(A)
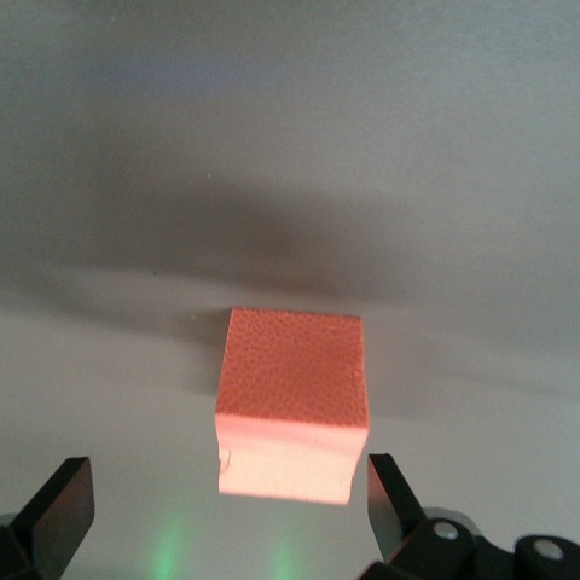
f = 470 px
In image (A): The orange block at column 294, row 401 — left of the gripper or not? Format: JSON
{"value": false}
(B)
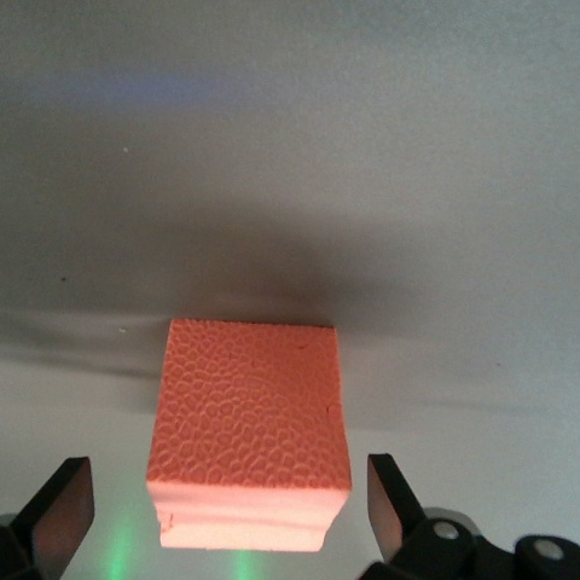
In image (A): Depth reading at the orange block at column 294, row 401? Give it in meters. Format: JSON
{"value_m": 0.179}
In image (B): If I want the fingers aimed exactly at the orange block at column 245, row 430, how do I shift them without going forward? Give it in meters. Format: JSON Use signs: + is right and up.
{"right_m": 0.006, "up_m": 0.020}
